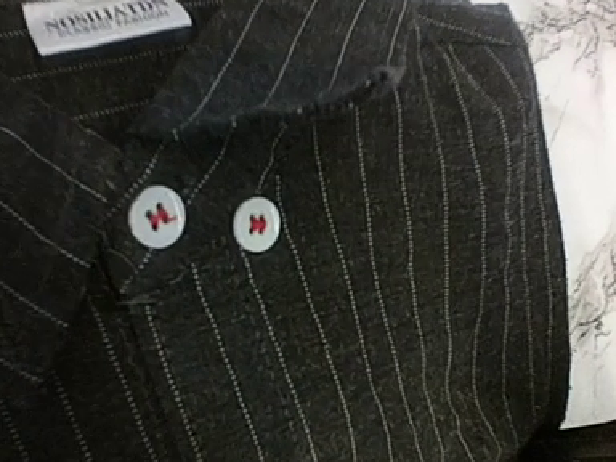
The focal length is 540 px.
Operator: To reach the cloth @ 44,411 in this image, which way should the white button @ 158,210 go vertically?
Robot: down
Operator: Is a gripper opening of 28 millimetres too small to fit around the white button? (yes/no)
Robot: No
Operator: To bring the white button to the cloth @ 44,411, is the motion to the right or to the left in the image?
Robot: left
